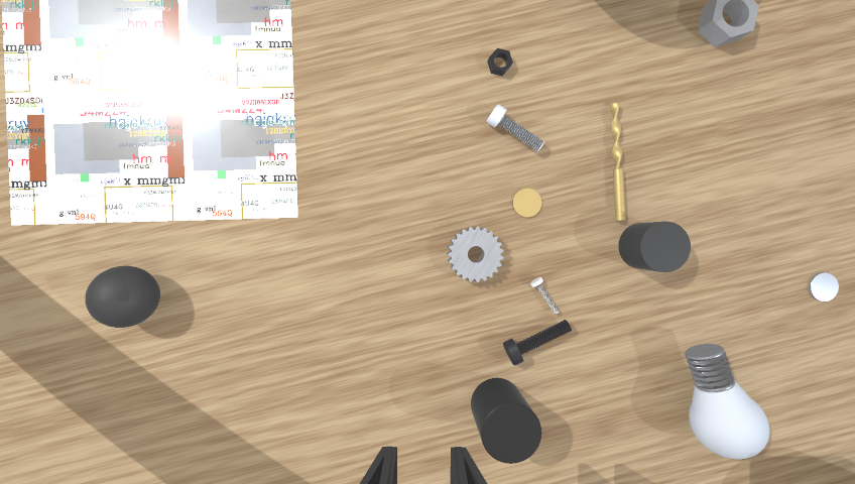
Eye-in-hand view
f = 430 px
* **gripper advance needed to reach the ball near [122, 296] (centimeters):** 13
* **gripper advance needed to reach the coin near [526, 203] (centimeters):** 18
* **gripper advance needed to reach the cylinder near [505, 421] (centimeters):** 12
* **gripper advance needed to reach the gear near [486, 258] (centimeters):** 17
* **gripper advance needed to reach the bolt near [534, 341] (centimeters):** 17
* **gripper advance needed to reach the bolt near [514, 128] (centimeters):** 17
